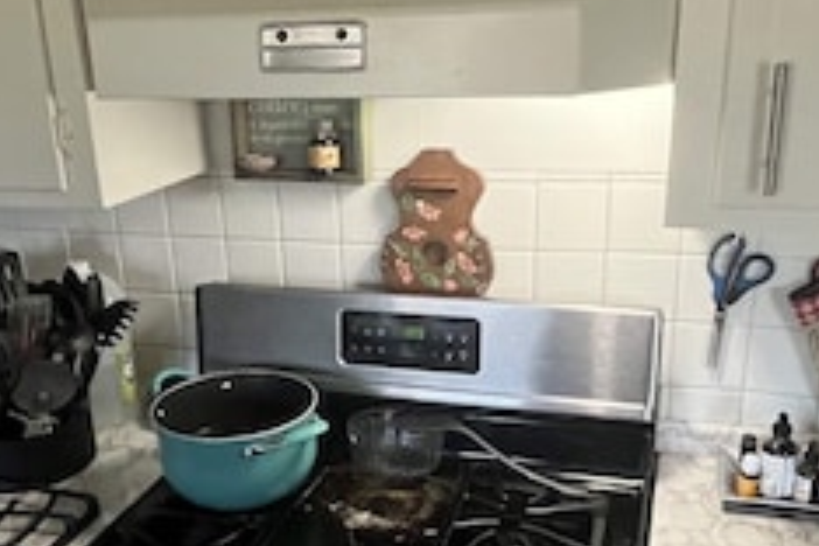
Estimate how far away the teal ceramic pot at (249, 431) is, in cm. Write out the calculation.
Opposite edges: (151, 424), (328, 424)
True size across the view ≈ 25.7 cm
Apparent size = 328 − 151 = 177 px
Focal length ≈ 900 px
Depth = focal length × true size / apparent size = 900 × 25.7 / 177 = 130.7 cm
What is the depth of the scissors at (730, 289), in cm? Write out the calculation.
Opposite edges: (773, 257), (708, 367)
True size across the view ≈ 18.9 cm
Apparent size = √((773 − 708)² + (367 − 257)²) = 128 px
Depth = focal length × true size / apparent size = 900 × 18.9 / 128 = 132.9 cm
